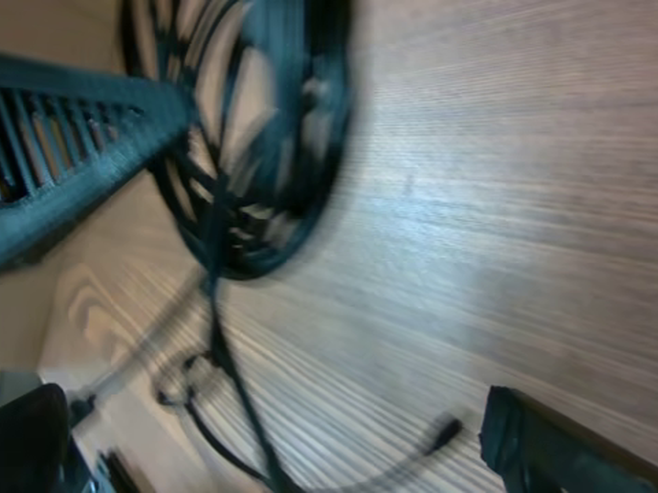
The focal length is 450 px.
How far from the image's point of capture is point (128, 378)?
517 mm

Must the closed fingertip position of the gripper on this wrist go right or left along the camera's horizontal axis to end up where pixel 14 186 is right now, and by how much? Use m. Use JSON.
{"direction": "left", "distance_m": 0.076}

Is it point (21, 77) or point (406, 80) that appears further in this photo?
point (406, 80)

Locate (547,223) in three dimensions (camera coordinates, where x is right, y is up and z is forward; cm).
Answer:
(10.7, 1.1, 23.2)

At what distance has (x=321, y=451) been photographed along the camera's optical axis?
0.991 ft

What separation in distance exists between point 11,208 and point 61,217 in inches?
0.49

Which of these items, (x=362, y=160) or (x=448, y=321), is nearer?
(x=448, y=321)

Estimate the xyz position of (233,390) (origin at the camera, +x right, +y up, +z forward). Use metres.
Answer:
(-0.082, -0.124, 0.376)

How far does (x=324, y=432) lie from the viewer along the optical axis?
303 millimetres

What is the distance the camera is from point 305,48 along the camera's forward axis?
13.79 inches

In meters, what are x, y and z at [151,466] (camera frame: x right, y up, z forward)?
(-0.186, -0.231, 0.448)

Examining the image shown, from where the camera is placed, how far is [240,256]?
0.40 meters

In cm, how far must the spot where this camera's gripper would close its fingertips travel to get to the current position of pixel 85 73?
10.9

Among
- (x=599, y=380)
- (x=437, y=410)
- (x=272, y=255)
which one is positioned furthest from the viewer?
(x=272, y=255)

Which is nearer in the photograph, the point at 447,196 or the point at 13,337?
the point at 447,196

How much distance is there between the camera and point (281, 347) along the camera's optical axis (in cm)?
34.5

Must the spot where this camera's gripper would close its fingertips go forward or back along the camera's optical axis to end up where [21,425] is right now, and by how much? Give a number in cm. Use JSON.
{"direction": "back", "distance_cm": 2.2}

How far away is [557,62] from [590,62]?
0.01 metres

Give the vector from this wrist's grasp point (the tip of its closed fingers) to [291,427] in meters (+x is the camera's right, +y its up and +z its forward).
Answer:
(-0.018, -0.099, 0.230)

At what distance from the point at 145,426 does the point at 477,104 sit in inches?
17.73

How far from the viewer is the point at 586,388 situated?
210mm

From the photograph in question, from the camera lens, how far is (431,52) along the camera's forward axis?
0.29m

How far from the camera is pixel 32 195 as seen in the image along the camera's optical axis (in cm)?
11.5

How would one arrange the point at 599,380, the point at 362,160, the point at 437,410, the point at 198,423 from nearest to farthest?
the point at 599,380 → the point at 437,410 → the point at 362,160 → the point at 198,423

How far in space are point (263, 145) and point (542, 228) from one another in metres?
0.25

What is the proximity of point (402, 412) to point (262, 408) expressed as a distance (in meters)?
0.13

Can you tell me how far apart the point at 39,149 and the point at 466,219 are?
8.44 inches
